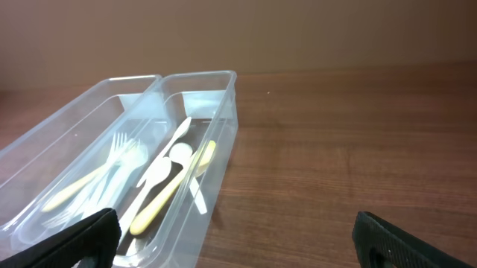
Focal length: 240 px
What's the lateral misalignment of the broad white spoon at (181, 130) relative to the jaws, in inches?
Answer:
4.0 in to the left.
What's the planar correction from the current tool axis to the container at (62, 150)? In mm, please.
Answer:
268 mm to the left, then 104 mm down.
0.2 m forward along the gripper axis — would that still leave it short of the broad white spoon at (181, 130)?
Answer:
Yes.
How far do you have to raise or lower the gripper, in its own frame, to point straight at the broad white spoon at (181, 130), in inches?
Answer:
4.1 in down.
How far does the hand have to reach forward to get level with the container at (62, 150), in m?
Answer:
0.248 m.
